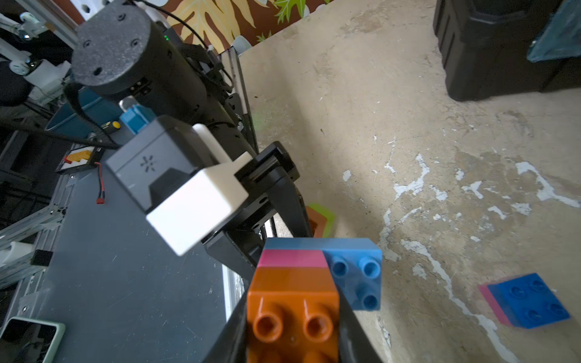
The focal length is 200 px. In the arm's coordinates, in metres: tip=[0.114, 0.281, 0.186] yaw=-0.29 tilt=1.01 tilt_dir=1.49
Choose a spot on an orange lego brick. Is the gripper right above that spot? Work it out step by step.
Orange lego brick: at (293, 295)
Going straight down, the gripper lands at: (290, 297)
Error right in the image ≈ 0.011 m
Error up in the image ≈ -0.001 m
Image right, in the arm's axes = (cos(yaw), sin(yaw)) = (cos(-0.29), sin(-0.29)) = (0.958, -0.286)
Image up, in the arm's axes = (-sin(yaw), cos(yaw)) = (0.286, 0.958)
Move = error right × image right + error up × image up = 0.011 × (0.958, -0.286) + (-0.001) × (0.286, 0.958) = (0.010, -0.004) m
Goal = tip + move = (0.114, 0.281) + (0.010, -0.004) = (0.124, 0.277) m
Distance to move = √(0.010² + (-0.004)²) = 0.011 m
Lined up (within 0.02 m)? 0.011 < 0.02, so yes
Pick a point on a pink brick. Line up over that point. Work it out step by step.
Pink brick: at (273, 257)
Going straight down, the gripper lands at: (290, 297)
Error right in the image ≈ -0.006 m
Error up in the image ≈ 0.015 m
Image right, in the arm's axes = (cos(yaw), sin(yaw)) = (cos(-0.29), sin(-0.29)) = (0.958, -0.286)
Image up, in the arm's axes = (-sin(yaw), cos(yaw)) = (0.286, 0.958)
Move = error right × image right + error up × image up = -0.006 × (0.958, -0.286) + 0.015 × (0.286, 0.958) = (-0.001, 0.016) m
Goal = tip + move = (0.114, 0.281) + (-0.001, 0.016) = (0.113, 0.297) m
Distance to move = √((-0.001)² + 0.016²) = 0.016 m
Lined up already (within 0.02 m)? 0.016 < 0.02, so yes
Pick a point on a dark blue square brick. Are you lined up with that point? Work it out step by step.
Dark blue square brick: at (529, 304)
Going straight down, the gripper lands at: (290, 297)
Error right in the image ≈ 0.159 m
Error up in the image ≈ -0.002 m
Image right, in the arm's axes = (cos(yaw), sin(yaw)) = (cos(-0.29), sin(-0.29)) = (0.958, -0.286)
Image up, in the arm's axes = (-sin(yaw), cos(yaw)) = (0.286, 0.958)
Move = error right × image right + error up × image up = 0.159 × (0.958, -0.286) + (-0.002) × (0.286, 0.958) = (0.152, -0.047) m
Goal = tip + move = (0.114, 0.281) + (0.152, -0.047) = (0.266, 0.234) m
Distance to move = √(0.152² + (-0.047)²) = 0.159 m
Lined up (within 0.02 m)? 0.159 ≥ 0.02, so no
